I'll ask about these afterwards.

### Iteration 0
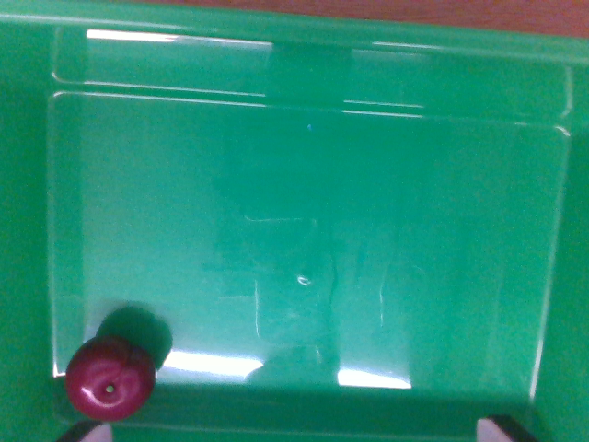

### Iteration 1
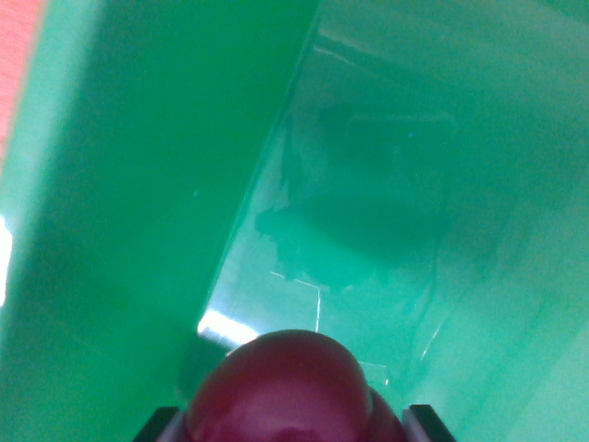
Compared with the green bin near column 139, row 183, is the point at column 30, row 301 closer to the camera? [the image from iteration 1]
Yes.
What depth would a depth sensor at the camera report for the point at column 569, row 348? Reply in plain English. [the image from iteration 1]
The distance between the lens and the point at column 569, row 348 is 231 mm.
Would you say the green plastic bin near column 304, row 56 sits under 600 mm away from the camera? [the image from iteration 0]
Yes.
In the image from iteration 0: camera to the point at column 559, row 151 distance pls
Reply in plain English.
The camera is separated from the point at column 559, row 151 by 376 mm.
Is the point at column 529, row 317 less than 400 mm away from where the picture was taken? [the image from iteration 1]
Yes.
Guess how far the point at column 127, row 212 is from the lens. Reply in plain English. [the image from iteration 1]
The z-distance from the camera to the point at column 127, row 212 is 149 mm.
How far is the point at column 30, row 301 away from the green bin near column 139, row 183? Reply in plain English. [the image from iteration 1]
The green bin near column 139, row 183 lies at a distance from the point at column 30, row 301 of about 40 mm.
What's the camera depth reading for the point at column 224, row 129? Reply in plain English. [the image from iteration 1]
The range from the camera to the point at column 224, row 129 is 186 mm.
